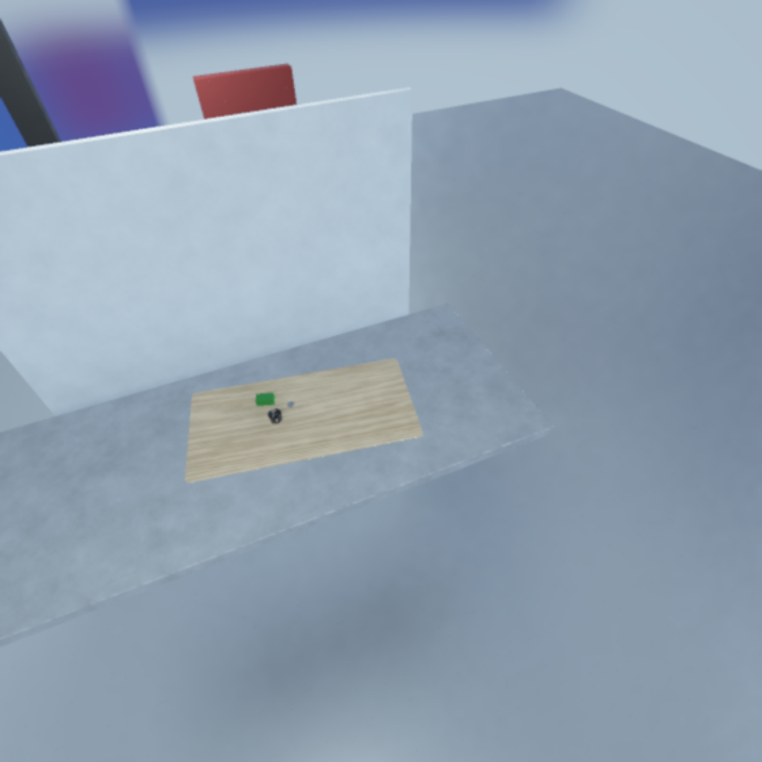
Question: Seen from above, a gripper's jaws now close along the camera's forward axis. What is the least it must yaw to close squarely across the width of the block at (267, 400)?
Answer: 6°.

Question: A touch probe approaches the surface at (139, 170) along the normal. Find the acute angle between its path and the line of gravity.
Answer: 90°.

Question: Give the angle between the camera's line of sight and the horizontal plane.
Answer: 46°.

